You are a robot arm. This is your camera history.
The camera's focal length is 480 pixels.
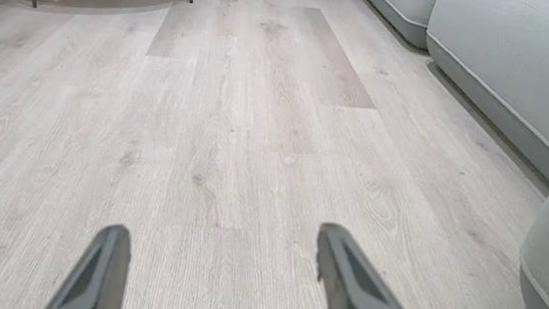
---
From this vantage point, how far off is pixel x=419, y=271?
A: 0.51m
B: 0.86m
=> B
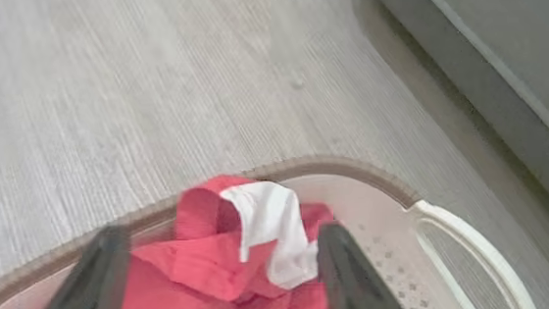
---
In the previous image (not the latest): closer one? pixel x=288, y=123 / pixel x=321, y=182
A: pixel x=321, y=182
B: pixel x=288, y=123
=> A
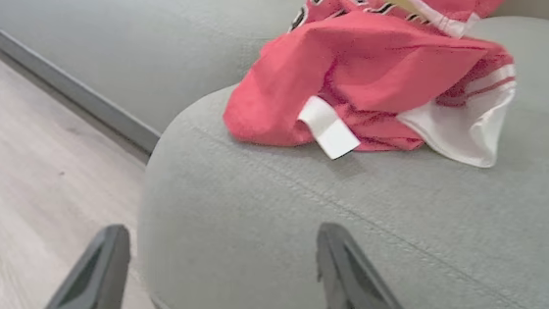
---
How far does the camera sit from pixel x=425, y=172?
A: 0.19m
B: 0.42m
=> B
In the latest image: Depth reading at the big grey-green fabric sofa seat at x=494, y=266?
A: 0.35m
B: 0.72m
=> A
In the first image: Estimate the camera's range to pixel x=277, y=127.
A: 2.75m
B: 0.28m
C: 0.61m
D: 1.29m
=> D
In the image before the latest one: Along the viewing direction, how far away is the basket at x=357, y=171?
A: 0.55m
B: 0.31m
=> B
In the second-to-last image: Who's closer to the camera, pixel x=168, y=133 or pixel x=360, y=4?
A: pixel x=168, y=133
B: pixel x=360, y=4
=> A
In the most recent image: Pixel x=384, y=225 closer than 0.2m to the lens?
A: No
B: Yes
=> A
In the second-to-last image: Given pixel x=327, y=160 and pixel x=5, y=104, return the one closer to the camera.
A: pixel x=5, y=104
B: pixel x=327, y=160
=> B
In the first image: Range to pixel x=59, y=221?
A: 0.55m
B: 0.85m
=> B
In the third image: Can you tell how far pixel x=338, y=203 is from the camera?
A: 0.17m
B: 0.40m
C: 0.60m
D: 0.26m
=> B
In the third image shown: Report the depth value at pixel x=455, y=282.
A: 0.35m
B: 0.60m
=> A
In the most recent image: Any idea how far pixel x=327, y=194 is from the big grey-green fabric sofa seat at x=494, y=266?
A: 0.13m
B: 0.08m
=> A
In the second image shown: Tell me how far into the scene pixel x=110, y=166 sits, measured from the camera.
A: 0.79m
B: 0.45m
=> B
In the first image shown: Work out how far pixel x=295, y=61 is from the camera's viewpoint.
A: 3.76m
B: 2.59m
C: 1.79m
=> C
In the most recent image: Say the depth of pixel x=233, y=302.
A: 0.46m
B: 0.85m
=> A
